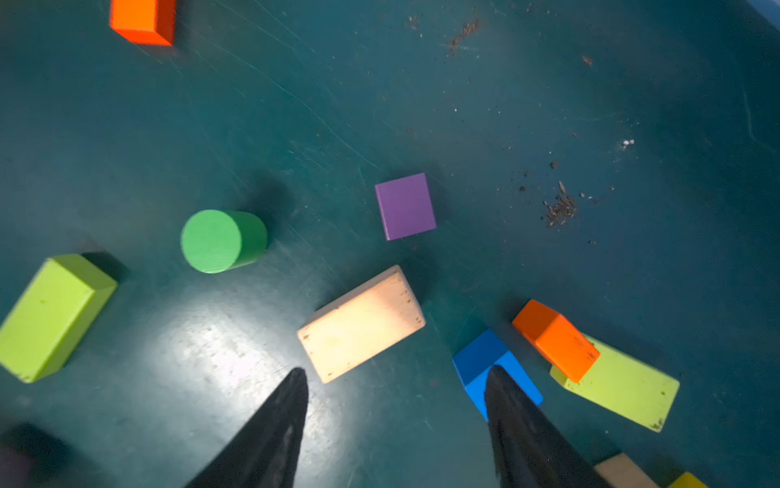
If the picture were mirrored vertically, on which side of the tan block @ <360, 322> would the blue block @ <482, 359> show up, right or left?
right
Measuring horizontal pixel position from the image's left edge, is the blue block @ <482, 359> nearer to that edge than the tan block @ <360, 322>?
no
